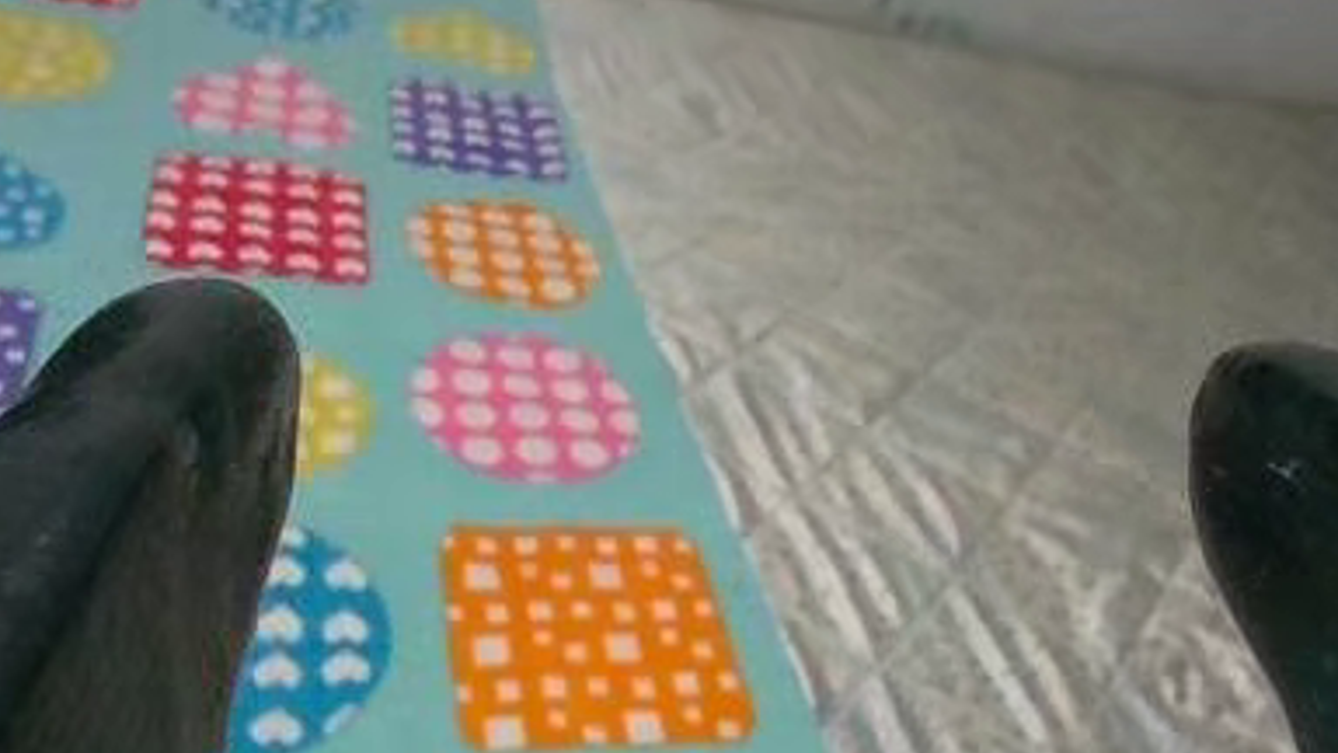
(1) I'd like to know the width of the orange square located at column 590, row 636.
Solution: about 133 mm
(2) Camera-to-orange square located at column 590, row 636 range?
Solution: about 664 mm
